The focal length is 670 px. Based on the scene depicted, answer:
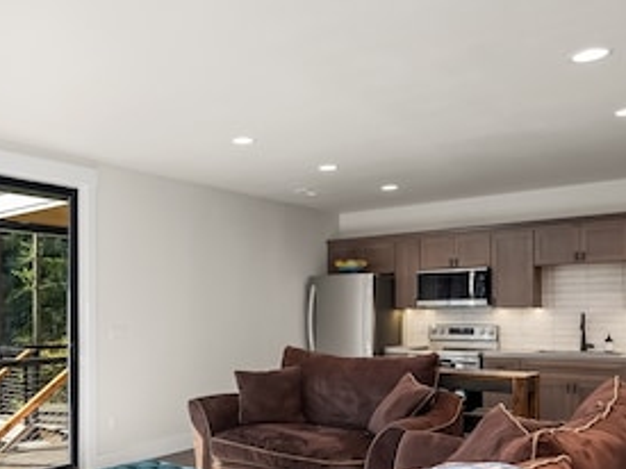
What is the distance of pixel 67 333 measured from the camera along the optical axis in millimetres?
4944

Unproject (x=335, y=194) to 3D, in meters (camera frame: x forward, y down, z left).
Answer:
(6.98, -0.37, -0.18)

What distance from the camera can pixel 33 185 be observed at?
4812 mm

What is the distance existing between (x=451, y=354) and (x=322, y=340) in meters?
1.34

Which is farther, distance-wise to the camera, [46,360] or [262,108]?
[46,360]

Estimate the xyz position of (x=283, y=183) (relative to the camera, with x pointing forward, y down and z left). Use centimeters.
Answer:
(630, -45, 31)

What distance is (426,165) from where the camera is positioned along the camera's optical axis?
5.76m

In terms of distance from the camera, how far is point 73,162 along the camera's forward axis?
5.02m

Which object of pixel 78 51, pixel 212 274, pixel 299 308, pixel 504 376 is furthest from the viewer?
pixel 299 308

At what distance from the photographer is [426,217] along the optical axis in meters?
7.76

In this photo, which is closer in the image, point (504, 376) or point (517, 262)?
point (504, 376)

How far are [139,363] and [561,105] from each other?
139 inches

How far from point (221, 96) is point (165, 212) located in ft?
7.27

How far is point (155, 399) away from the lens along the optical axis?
18.1ft

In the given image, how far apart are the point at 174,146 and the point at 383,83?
1.76m

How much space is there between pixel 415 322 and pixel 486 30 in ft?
15.8

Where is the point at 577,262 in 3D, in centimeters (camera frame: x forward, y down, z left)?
(655, 30, -229)

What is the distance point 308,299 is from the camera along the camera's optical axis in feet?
24.8

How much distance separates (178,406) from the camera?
18.9 ft

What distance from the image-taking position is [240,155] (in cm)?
519

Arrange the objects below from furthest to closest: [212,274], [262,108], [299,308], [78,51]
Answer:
[299,308]
[212,274]
[262,108]
[78,51]

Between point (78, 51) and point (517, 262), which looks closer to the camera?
point (78, 51)

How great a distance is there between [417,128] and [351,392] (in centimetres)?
178
